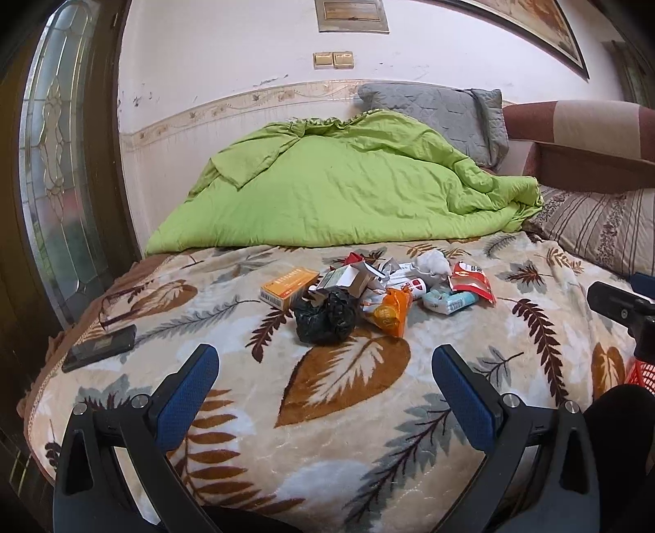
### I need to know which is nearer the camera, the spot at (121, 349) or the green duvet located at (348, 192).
the spot at (121, 349)

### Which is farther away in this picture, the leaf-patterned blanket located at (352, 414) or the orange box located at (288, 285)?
the orange box

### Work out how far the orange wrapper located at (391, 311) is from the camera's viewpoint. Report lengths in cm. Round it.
28 cm

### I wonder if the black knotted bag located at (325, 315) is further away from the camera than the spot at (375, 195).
no

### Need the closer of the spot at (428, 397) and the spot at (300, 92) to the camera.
the spot at (428, 397)

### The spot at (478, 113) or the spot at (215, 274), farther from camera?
the spot at (478, 113)

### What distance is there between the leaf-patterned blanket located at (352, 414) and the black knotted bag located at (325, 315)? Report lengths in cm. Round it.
12 cm

